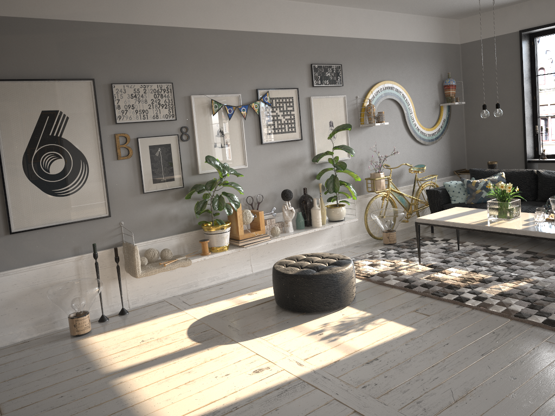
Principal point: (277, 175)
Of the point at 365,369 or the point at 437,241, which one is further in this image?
the point at 437,241

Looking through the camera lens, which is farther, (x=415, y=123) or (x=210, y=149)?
(x=415, y=123)

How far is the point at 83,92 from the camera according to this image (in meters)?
4.17

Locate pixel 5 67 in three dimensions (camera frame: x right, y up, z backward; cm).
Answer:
(-218, 86, -384)

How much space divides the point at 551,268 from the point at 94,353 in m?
4.06

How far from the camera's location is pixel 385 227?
5889mm

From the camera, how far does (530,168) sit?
6.91m

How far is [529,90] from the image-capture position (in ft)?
22.5

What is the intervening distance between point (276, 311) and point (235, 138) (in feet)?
6.25

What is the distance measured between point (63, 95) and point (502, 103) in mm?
5962

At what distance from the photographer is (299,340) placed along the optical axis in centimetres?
348

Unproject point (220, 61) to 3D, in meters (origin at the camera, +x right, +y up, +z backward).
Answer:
(-0.59, 1.19, -5.00)

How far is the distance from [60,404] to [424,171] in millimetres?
5599

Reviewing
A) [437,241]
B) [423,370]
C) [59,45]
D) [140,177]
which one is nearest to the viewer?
[423,370]

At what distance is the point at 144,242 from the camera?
14.8 feet

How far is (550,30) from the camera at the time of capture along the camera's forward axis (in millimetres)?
6605

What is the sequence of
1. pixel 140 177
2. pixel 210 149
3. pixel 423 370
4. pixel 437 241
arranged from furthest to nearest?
pixel 437 241
pixel 210 149
pixel 140 177
pixel 423 370

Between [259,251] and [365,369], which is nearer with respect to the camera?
[365,369]

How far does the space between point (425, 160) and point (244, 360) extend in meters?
4.74

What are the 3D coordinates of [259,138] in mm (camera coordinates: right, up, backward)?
(-201, 402, -5301)

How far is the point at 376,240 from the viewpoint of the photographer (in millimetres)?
6213

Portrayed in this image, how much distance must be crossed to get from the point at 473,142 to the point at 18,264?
6446 mm

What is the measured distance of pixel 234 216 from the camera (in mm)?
4896
